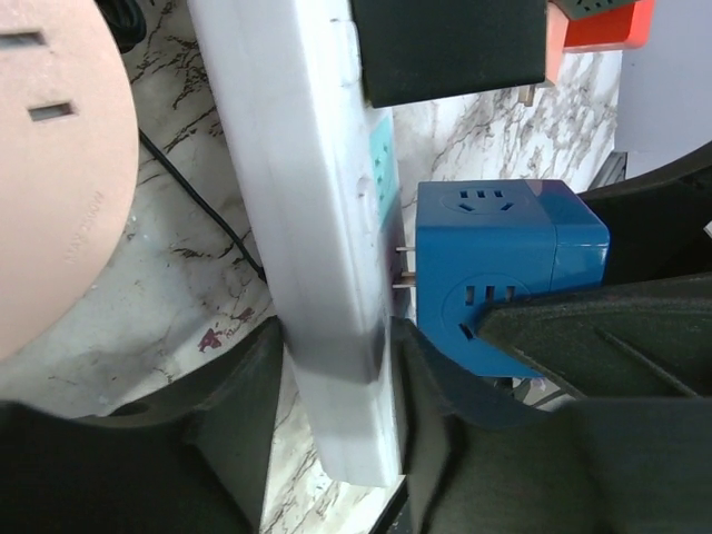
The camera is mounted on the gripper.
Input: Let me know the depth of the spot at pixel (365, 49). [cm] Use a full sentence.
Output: The range from the camera to the spot at pixel (365, 49) is 11 cm.
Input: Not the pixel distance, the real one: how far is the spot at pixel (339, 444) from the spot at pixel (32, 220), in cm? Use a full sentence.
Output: distance from the spot at pixel (339, 444) to the spot at pixel (32, 220) is roughly 12 cm
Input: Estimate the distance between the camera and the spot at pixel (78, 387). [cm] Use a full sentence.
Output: From the look of it, the spot at pixel (78, 387) is 13 cm from the camera.
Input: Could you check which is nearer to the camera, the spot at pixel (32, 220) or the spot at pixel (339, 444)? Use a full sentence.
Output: Depth-wise, of the spot at pixel (32, 220) and the spot at pixel (339, 444), the nearer is the spot at pixel (32, 220).
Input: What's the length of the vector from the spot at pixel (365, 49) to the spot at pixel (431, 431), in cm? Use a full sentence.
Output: As the crow flies, the spot at pixel (365, 49) to the spot at pixel (431, 431) is 9 cm.
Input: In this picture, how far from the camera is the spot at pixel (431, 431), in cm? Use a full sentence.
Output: The estimated depth of the spot at pixel (431, 431) from the camera is 7 cm.
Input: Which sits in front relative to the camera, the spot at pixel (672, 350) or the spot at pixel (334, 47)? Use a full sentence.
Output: Between the spot at pixel (334, 47) and the spot at pixel (672, 350), the nearer to the camera turns out to be the spot at pixel (334, 47).
